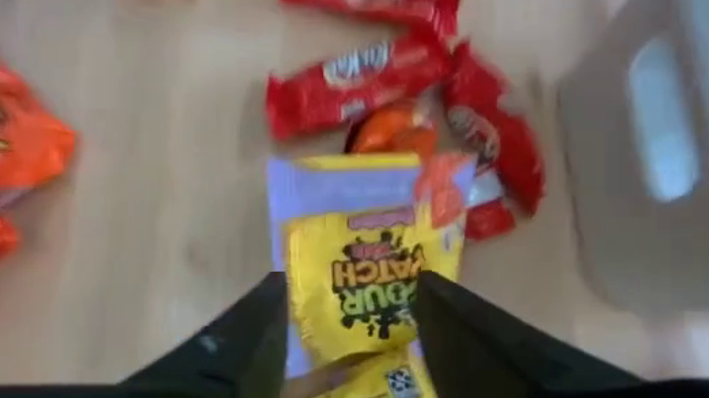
Prompt: How long is the red packet at (385,72)?
[1] 4.0cm
[2] 18.8cm
[3] 1.8cm
[4] 8.6cm
Response: [4]

Prompt: Before I pick it up, is the red packet at (385,72) wider than 1cm?
[1] No
[2] Yes
Response: [2]

Prompt: How far does the camera sit from the red packet at (385,72)?
[1] 19.8cm
[2] 10.6cm
Response: [1]

